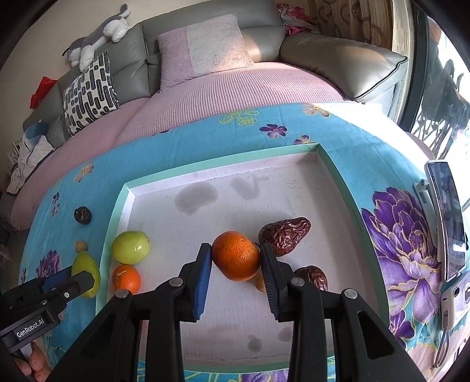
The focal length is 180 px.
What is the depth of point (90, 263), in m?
0.137
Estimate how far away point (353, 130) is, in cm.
26.1
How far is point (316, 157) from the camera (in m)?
0.221
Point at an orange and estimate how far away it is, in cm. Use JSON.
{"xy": [237, 257], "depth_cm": 10.6}
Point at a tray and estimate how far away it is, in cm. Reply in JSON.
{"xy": [183, 207], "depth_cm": 22.6}
